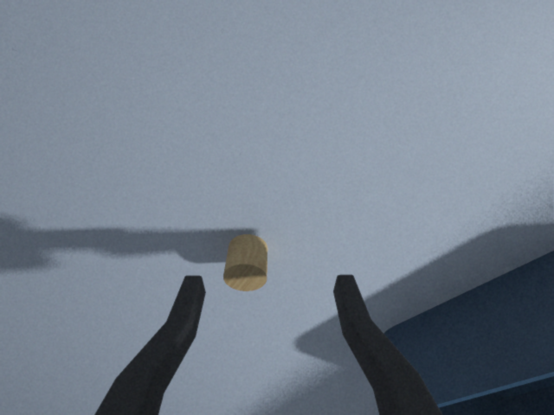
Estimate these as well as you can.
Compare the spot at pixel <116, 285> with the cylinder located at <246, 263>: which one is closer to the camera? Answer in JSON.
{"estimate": "cylinder located at <246, 263>"}

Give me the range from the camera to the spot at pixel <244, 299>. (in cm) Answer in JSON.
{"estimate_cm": 20.7}

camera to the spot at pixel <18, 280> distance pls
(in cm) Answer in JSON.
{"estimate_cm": 18.9}

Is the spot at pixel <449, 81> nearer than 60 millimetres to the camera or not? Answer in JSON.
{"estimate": false}

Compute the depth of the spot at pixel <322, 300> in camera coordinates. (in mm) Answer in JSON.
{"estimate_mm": 210}

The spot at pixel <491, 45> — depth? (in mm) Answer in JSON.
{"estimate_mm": 103}

